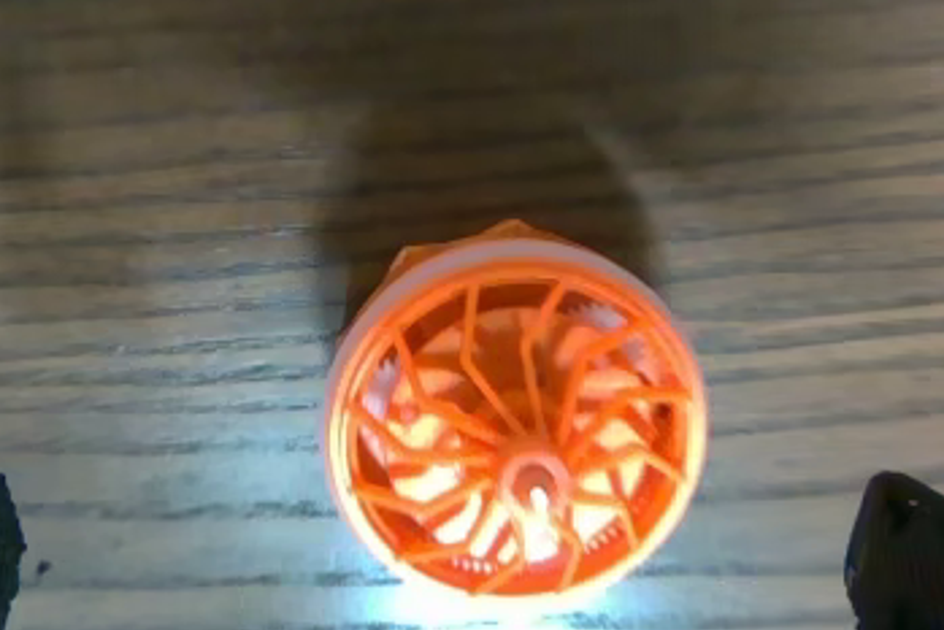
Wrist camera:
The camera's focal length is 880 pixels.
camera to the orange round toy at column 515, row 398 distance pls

0.115 meters.

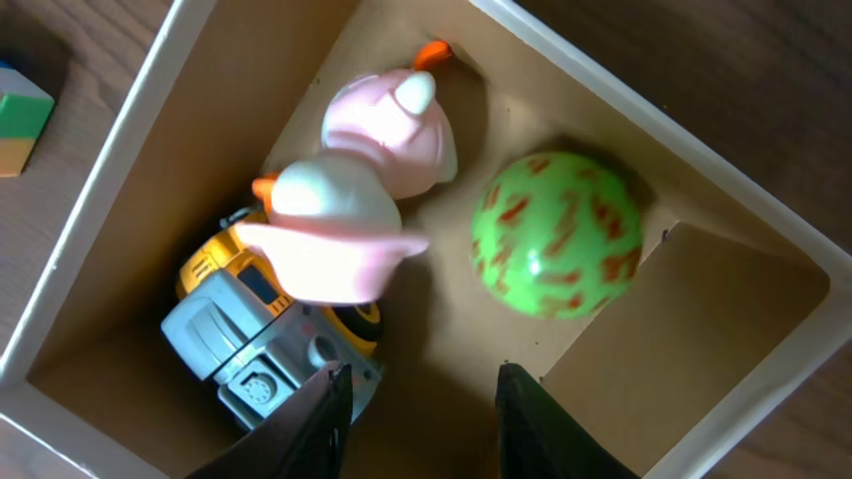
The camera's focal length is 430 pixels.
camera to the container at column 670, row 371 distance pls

0.147 meters.

